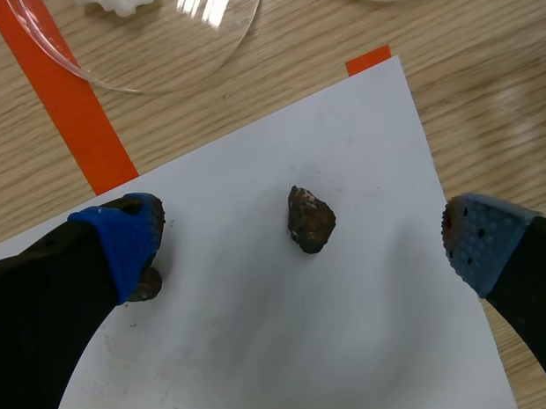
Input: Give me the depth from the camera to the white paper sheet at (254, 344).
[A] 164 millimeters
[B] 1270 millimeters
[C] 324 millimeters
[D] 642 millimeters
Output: [A] 164 millimeters
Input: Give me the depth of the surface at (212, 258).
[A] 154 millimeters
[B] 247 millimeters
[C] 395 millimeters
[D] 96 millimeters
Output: [A] 154 millimeters
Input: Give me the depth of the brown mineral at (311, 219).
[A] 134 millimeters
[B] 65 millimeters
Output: [A] 134 millimeters
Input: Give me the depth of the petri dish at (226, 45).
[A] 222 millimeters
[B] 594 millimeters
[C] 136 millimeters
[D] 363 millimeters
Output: [C] 136 millimeters
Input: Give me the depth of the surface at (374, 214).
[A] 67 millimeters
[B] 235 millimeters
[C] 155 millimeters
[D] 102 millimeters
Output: [C] 155 millimeters
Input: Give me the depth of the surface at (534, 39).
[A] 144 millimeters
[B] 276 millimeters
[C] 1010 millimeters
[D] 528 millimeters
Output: [A] 144 millimeters
